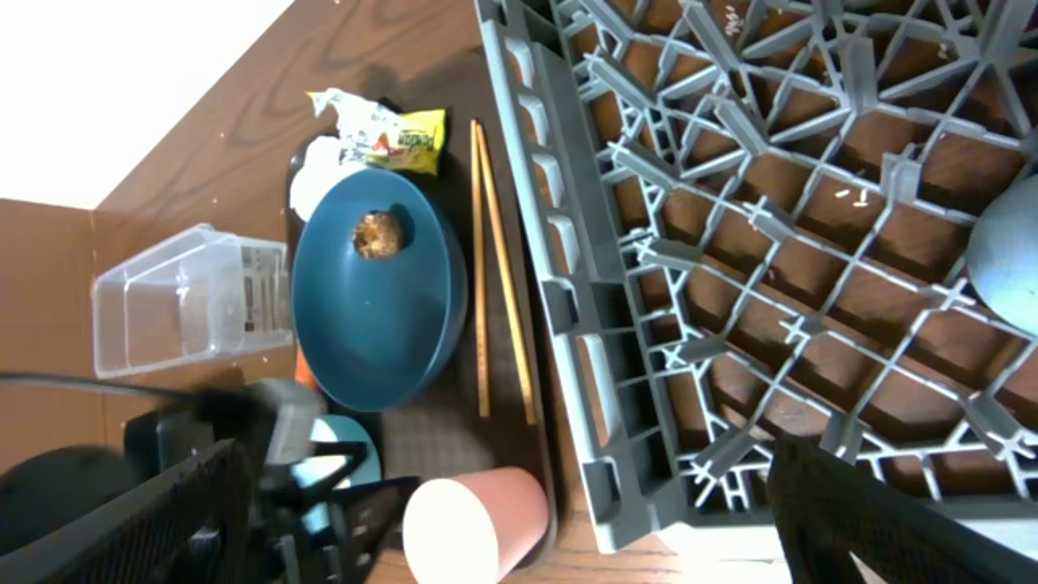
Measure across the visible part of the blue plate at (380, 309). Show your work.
Real size ≈ 19.8 cm
Opposite edges: (379, 171), (379, 409)
Size in pixels = 409 - 171 = 238 px
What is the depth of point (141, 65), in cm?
65.2
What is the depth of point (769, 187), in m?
0.300
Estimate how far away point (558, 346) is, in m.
0.272
